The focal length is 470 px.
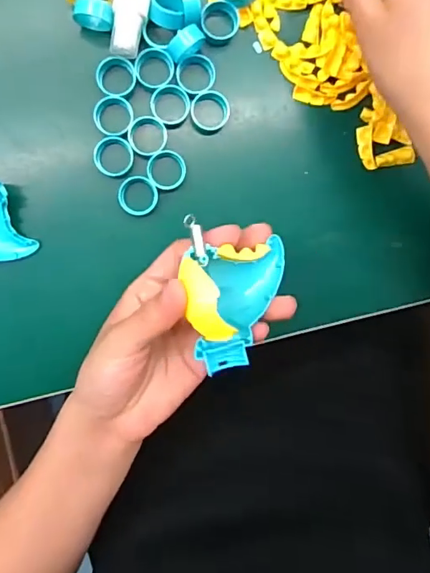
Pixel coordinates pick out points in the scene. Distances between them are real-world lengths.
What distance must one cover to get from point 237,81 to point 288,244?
0.394 feet

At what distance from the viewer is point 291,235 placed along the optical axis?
1.129ft

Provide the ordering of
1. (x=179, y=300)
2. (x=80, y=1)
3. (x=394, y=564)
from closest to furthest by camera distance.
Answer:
1. (x=179, y=300)
2. (x=80, y=1)
3. (x=394, y=564)

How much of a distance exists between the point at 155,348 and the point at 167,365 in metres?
0.01

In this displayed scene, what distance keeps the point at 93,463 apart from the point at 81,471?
0.01m

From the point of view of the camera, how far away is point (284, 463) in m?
0.40

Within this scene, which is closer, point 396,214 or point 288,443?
point 396,214

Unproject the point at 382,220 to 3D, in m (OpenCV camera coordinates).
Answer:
(0.118, -0.047, 0.337)

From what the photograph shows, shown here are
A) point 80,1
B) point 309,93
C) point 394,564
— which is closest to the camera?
point 80,1

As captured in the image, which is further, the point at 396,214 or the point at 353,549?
the point at 353,549

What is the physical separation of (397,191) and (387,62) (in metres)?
0.10

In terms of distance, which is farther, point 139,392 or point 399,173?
point 399,173

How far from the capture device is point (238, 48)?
1.019 feet

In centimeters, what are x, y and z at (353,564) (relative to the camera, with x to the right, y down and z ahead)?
(10.0, 20.0, 37.2)

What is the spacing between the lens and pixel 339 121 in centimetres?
32.4

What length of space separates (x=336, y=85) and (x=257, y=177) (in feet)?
0.27

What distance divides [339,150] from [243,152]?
0.07 metres

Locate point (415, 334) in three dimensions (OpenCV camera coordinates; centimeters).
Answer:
(20.8, 4.8, 50.8)

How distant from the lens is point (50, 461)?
312 millimetres

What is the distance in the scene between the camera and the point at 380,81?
0.25m

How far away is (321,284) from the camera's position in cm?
34.6

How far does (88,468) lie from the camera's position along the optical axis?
1.010 ft

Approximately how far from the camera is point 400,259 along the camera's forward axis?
13.28 inches
